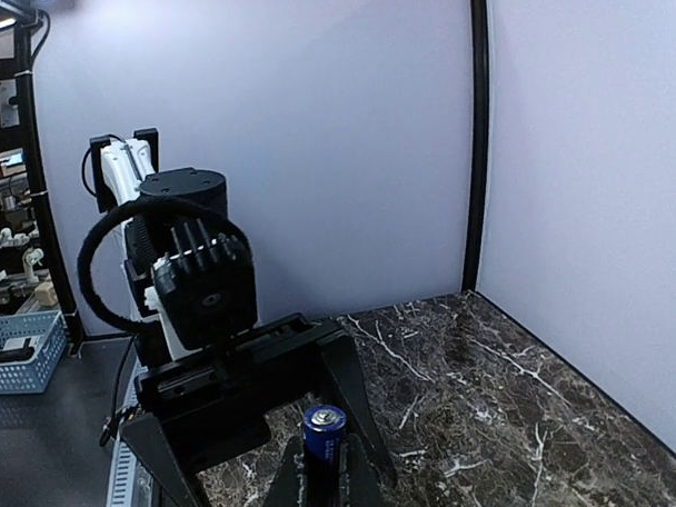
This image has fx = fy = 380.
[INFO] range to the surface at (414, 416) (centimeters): 57.2
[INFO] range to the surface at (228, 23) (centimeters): 63.6
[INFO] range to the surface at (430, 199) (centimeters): 91.7
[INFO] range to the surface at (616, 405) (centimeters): 53.5
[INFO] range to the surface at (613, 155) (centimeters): 53.7
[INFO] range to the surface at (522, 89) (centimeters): 72.8
